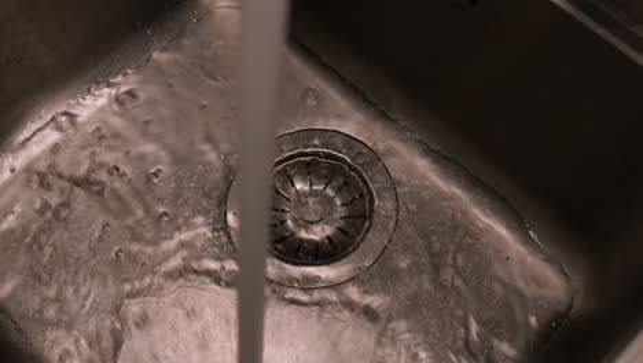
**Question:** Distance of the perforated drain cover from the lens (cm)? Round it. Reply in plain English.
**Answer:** The perforated drain cover sits about 68cm away.

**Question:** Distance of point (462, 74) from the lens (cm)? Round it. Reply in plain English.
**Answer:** Point (462, 74) sits about 65cm away.

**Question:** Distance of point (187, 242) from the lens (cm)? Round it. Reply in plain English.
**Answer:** Point (187, 242) sits about 67cm away.

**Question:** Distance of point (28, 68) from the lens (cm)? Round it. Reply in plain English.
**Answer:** Point (28, 68) sits about 67cm away.

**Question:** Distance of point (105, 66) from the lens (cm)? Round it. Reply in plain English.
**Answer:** Point (105, 66) sits about 71cm away.

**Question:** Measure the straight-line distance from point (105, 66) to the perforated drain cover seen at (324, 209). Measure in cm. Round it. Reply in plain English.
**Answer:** I'd say 18cm.

